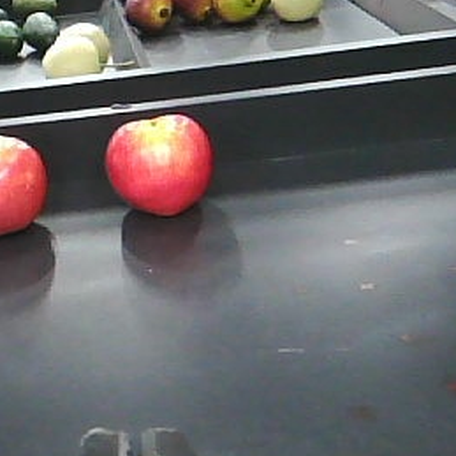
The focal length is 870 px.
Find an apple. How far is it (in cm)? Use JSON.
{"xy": [159, 157], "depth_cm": 77.7}
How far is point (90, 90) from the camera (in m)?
0.988
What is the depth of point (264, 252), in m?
0.731
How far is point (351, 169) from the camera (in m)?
0.864
